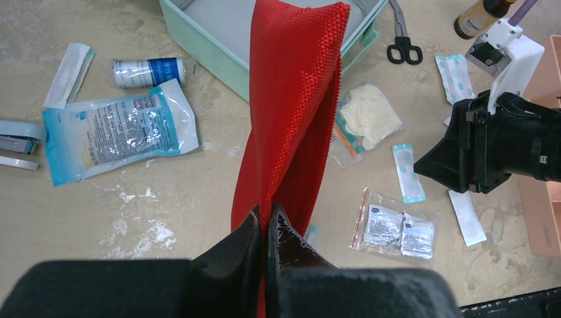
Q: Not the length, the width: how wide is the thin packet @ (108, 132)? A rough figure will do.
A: Approximately 81 mm
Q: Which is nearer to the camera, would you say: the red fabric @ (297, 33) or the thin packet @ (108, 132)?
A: The red fabric
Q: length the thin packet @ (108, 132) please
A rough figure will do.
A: Approximately 174 mm
